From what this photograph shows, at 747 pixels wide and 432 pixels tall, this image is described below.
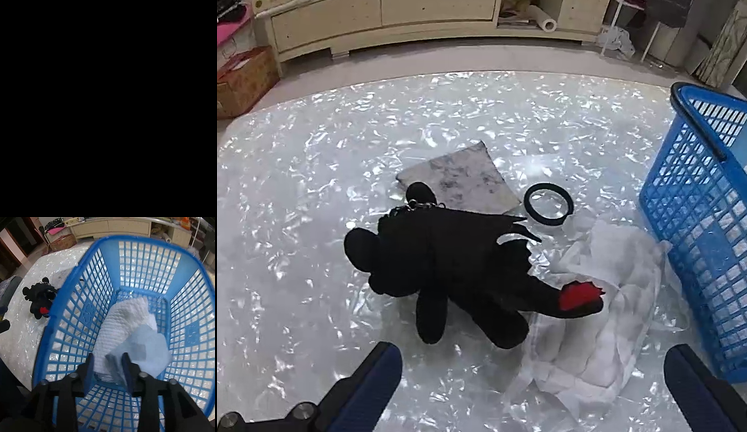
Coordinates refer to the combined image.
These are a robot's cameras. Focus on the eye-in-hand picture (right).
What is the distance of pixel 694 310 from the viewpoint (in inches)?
8.56

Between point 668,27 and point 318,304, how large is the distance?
2.067 metres

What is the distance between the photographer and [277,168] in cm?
30.1

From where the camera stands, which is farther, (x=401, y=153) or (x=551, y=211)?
(x=401, y=153)

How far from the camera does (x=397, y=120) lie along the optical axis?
0.349 m

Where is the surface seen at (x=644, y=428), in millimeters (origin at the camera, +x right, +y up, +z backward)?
(119, -159, -170)

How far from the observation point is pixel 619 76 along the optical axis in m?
1.395

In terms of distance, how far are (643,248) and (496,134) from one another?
0.198 m

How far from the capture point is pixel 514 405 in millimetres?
185

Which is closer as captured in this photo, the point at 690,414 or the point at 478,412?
the point at 690,414

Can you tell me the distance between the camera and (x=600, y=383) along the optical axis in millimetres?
182

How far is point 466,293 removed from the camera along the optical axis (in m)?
0.185

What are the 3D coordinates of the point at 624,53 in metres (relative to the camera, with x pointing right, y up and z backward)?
(0.806, 1.017, -1.561)

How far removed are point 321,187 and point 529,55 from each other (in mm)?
1390

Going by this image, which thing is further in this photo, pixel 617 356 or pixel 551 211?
pixel 551 211

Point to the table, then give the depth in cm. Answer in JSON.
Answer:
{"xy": [288, 197], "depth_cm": 27.8}

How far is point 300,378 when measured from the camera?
0.184m

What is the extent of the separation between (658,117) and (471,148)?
307 mm
